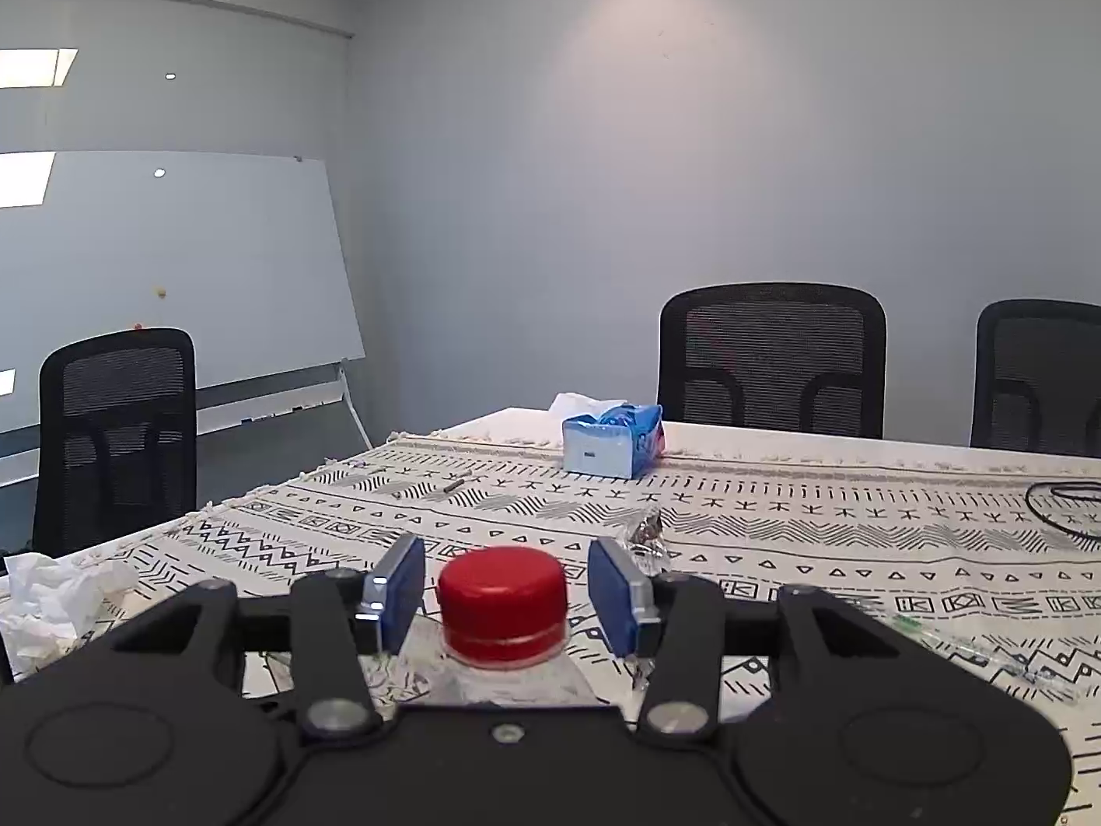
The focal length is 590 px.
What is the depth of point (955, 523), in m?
0.479
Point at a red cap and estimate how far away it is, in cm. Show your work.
Pixel: (505, 596)
Opposite edges: (441, 607), (567, 607)
Apparent size = 567 - 441 = 126 px
Actual size ≈ 2.7 cm
Depth = focal length · actual size / apparent size = 590 · 2.7 / 126 = 12.6 cm
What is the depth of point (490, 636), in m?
0.115
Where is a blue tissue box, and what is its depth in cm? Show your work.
Pixel: (617, 445)
Opposite edges: (613, 408), (613, 477)
Apparent size = 477 - 408 = 69 px
Actual size ≈ 8.9 cm
Depth = focal length · actual size / apparent size = 590 · 8.9 / 69 = 76.1 cm
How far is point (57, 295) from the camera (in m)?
1.366
